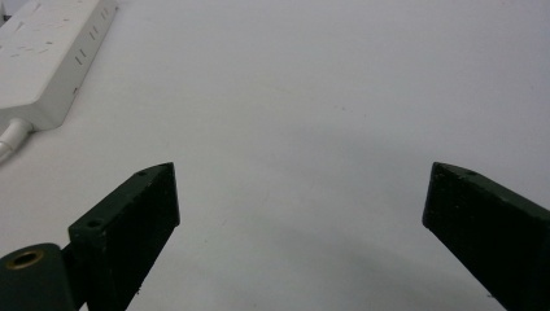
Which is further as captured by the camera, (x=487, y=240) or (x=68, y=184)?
(x=68, y=184)

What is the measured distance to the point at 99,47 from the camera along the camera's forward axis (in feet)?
0.91

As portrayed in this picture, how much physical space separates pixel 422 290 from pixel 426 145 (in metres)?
0.08

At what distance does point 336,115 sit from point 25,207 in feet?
0.64

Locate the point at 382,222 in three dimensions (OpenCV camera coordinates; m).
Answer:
(0.052, 0.033, 0.137)

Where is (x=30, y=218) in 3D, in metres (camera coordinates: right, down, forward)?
(-0.136, 0.035, 0.156)

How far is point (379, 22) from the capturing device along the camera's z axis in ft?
0.85

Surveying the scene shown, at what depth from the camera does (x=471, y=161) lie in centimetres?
15.4

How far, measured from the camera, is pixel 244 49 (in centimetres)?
25.0

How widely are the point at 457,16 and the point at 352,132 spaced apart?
184 mm

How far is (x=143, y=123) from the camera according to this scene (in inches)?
7.82

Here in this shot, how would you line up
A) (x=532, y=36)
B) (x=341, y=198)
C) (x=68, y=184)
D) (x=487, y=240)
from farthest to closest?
(x=532, y=36), (x=68, y=184), (x=341, y=198), (x=487, y=240)

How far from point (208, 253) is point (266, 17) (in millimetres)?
243

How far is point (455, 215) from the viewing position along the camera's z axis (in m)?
0.08

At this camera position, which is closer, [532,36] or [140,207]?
[140,207]

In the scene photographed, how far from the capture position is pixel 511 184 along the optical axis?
143 mm

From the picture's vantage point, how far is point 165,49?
0.863ft

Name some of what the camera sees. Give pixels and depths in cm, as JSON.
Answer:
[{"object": "strip", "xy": [44, 58], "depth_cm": 22.2}]
